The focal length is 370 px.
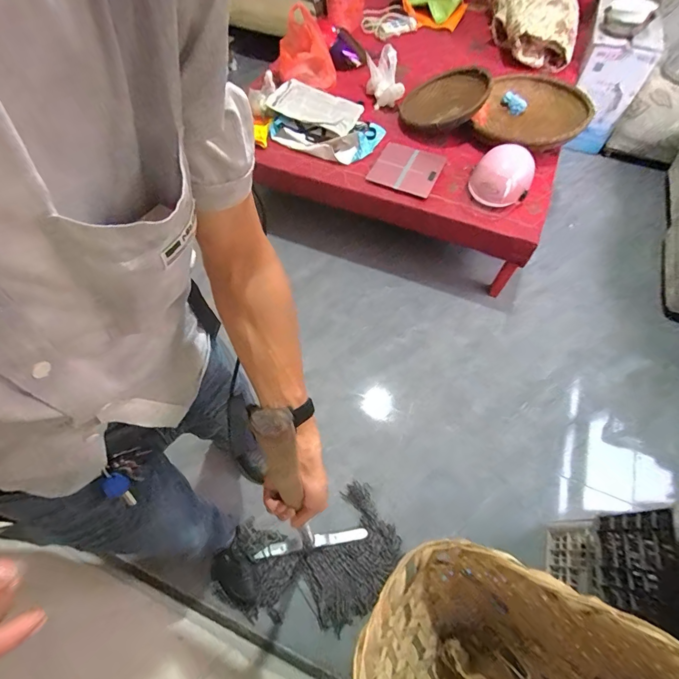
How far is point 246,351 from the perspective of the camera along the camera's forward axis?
0.411m

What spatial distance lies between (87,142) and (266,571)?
4.151 ft

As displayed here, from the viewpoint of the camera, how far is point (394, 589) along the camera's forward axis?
27.14 inches

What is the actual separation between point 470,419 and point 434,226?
0.825 meters

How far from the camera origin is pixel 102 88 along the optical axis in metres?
0.188

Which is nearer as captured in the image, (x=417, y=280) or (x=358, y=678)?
(x=358, y=678)

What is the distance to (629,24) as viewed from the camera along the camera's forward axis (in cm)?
183.0

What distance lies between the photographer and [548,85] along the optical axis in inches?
67.01

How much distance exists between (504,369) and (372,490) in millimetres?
745

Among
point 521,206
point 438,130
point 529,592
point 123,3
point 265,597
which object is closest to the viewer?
point 123,3

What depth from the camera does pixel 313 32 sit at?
5.818ft

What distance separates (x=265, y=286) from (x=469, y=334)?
4.628ft

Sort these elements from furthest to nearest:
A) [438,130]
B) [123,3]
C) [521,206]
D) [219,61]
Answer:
[438,130] > [521,206] > [219,61] > [123,3]

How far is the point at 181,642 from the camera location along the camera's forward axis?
84.2 cm

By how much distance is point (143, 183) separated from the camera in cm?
24.0

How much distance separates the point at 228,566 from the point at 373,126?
1.863 m

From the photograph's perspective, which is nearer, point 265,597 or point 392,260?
point 265,597

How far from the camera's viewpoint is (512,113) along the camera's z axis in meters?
1.812

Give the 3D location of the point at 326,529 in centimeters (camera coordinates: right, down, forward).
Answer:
(-4.2, 62.3, 120.0)

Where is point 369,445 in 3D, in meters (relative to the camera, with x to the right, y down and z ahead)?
(0.114, 0.400, 1.376)

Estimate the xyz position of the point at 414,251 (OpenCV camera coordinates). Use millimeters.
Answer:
(350, -408, 1701)

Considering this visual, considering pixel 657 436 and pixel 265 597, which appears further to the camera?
pixel 657 436

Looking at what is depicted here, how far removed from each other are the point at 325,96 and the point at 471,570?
1.977m
